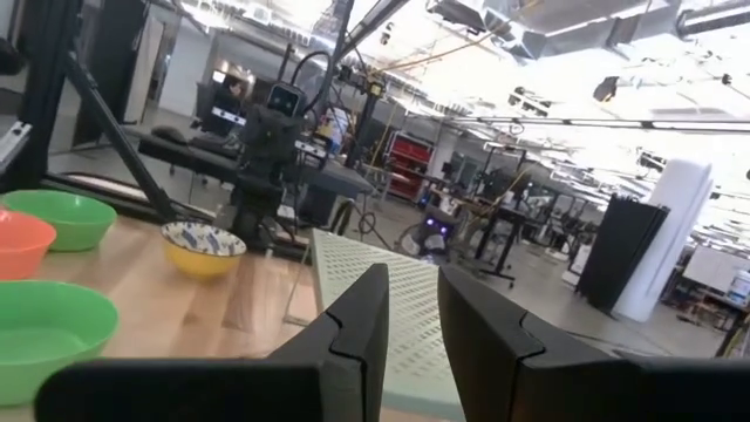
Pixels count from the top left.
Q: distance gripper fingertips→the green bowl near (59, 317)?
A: approx. 0.39 m
